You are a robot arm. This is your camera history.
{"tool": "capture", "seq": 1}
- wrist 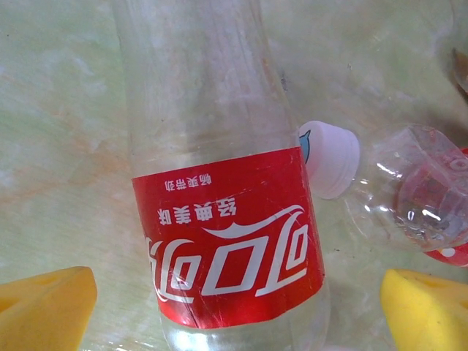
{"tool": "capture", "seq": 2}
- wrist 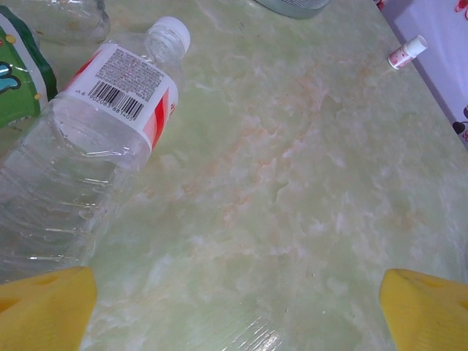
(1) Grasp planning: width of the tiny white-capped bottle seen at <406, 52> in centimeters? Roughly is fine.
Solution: 3 cm
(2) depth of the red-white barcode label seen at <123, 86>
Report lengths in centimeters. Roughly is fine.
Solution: 17 cm
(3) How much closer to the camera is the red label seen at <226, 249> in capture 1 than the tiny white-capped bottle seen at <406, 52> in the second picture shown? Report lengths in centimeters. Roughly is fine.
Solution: 38 cm
